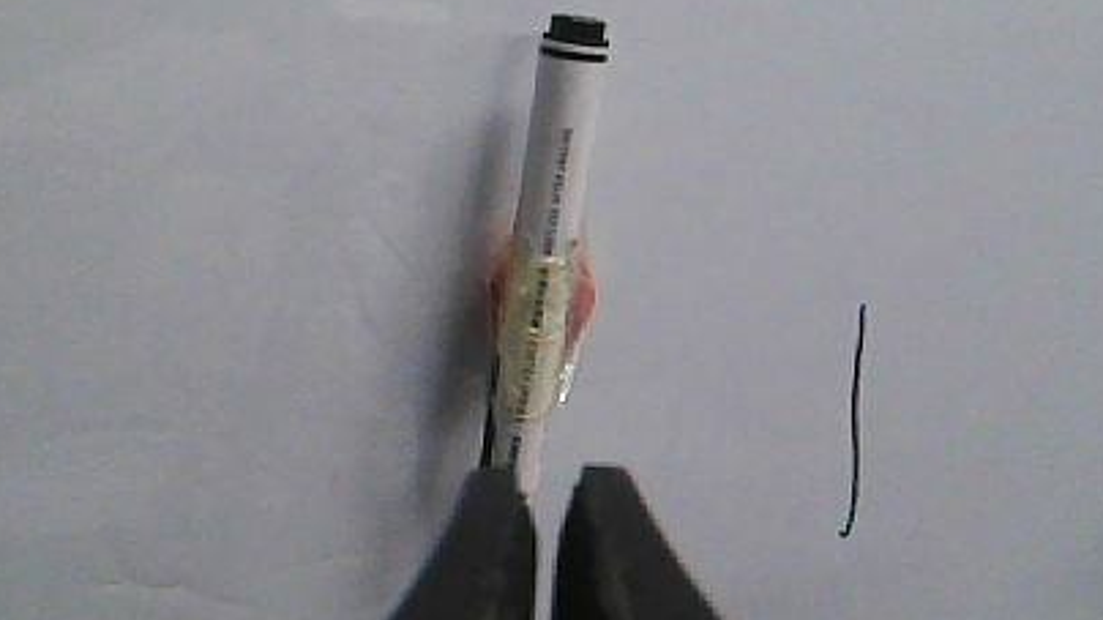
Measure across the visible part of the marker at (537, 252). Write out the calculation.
Actual span ~ 1.6 cm
Opposite edges: (511, 249), (579, 258)
Span in pixels = sqrt((579 - 511)**2 + (258 - 249)**2) = 69 px
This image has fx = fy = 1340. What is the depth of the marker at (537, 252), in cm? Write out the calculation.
Depth = focal length * actual span / span in pixels = 1340 * 1.6 / 69 = 31.1 cm
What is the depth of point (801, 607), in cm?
40.7
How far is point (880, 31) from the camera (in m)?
0.36
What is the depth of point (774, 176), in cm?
35.4
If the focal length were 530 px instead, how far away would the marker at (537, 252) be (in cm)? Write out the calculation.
Depth = focal length * actual span / span in pixels = 530 * 1.6 / 69 = 12.3 cm
